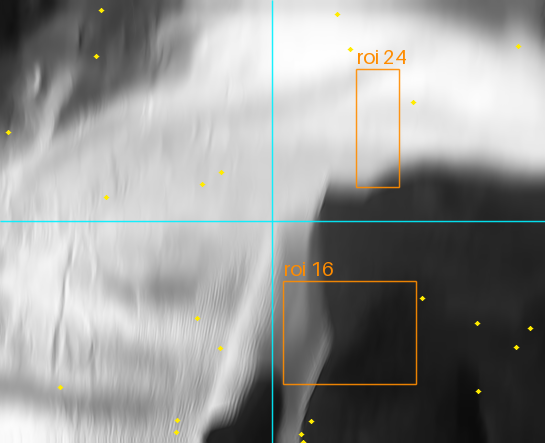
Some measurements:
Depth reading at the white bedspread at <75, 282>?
Approx. 264mm.
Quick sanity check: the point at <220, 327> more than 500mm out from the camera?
No.
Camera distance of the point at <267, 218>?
Approx. 288mm.
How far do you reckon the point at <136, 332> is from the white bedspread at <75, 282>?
Approx. 70mm.
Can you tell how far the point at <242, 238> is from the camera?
Approx. 274mm.
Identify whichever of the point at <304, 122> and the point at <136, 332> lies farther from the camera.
The point at <304, 122>.
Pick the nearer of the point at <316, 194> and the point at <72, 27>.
The point at <316, 194>.
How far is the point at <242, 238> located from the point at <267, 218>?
Approx. 25mm.
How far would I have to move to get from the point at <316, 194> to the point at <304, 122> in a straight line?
Approx. 109mm.
